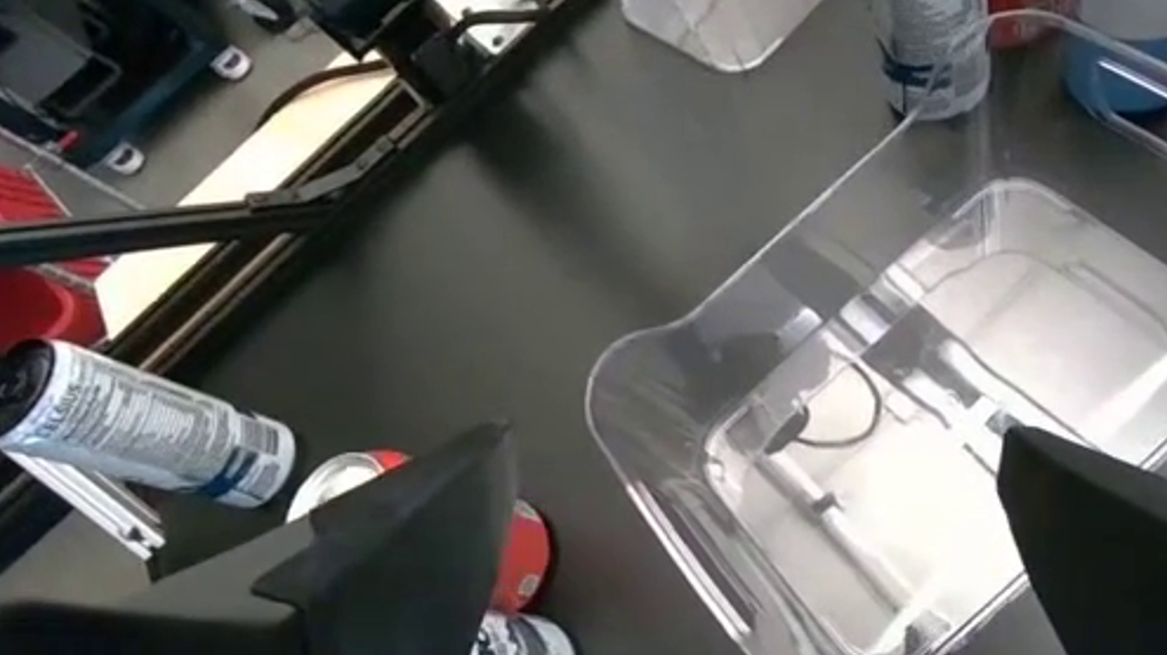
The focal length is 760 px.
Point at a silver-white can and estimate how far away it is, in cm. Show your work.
Location: (64, 406)
Edge pixels: (121, 476), (146, 373)
Size in the image = sqrt((146 - 121)^2 + (476 - 373)^2) = 106 px
Actual size: about 5.6 cm
Distance from the camera = focal length * actual size / size in the image = 760 * 5.6 / 106 = 40.2 cm
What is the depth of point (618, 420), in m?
0.335
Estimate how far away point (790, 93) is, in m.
0.478
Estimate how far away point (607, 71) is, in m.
0.548
